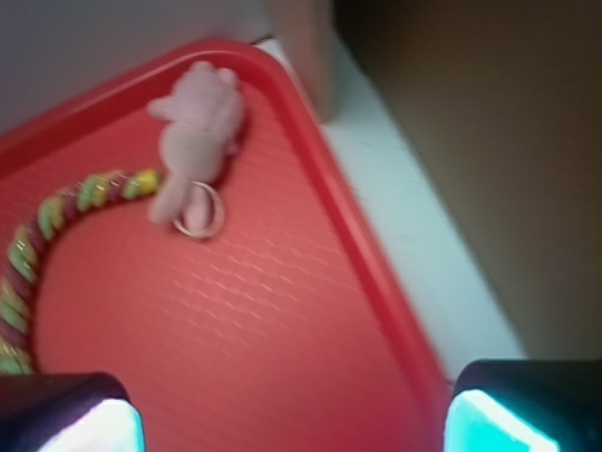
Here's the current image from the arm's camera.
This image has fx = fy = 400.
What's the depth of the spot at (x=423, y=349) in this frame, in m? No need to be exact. It's 0.21 m away.
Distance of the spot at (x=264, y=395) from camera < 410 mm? yes
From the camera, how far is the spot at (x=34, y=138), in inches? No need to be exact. 10 in from the camera.
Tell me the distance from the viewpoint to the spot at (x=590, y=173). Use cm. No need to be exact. Roughly 13 cm from the viewpoint.
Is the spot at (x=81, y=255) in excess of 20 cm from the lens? yes
